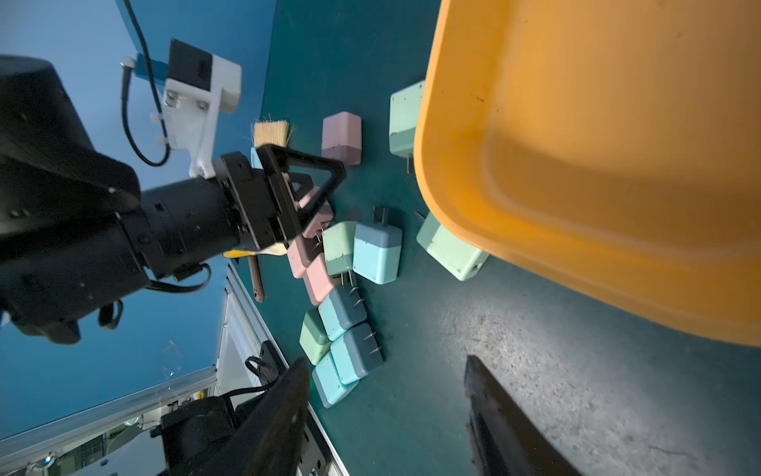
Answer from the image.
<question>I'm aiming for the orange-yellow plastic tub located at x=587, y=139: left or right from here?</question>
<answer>Right.</answer>
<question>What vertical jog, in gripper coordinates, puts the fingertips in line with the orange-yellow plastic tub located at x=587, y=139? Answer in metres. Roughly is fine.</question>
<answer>0.06 m up.</answer>
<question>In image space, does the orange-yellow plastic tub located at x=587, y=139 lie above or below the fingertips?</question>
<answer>Above.</answer>
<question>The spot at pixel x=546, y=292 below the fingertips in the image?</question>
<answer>No.</answer>
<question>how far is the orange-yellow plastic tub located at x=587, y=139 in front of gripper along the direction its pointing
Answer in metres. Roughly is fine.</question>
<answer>0.09 m.</answer>
